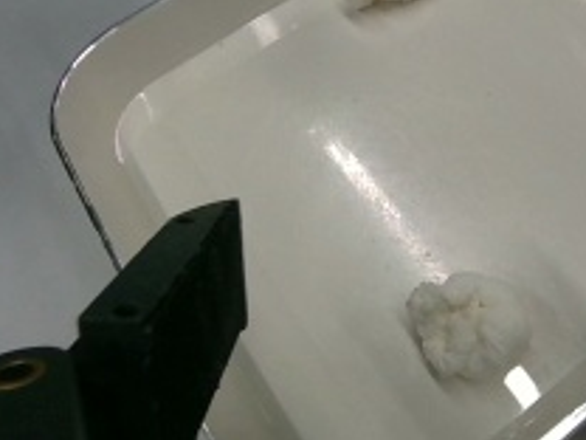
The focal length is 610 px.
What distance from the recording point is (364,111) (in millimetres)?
158

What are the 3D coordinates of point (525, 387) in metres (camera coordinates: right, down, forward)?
(0.045, 0.033, 0.114)

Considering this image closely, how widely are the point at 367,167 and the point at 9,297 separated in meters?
0.094

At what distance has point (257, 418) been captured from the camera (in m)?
0.127

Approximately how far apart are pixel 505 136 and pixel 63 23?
15.1cm

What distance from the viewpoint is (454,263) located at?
13.1 centimetres

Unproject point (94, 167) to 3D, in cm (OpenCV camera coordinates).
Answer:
(-4.9, -1.3, 16.4)

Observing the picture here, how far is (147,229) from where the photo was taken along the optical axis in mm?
157

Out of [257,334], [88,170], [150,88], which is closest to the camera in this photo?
[257,334]

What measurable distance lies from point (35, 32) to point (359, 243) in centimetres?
14.0

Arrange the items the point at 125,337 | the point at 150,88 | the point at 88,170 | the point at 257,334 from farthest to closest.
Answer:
the point at 150,88
the point at 88,170
the point at 257,334
the point at 125,337

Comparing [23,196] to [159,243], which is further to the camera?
[23,196]

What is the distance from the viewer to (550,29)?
155mm

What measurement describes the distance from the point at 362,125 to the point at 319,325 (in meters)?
0.054

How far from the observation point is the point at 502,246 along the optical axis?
0.130 m

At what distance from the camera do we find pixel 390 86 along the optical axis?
0.160 metres

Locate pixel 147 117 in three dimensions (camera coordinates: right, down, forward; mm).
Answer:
(-40, -29, 178)

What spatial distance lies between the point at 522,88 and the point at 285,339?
0.085 metres

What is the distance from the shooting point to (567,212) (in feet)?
0.423

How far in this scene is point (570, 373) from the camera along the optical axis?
0.112m

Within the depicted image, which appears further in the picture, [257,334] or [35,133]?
[35,133]

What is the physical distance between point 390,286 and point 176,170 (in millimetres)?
67

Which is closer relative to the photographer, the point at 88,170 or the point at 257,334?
the point at 257,334
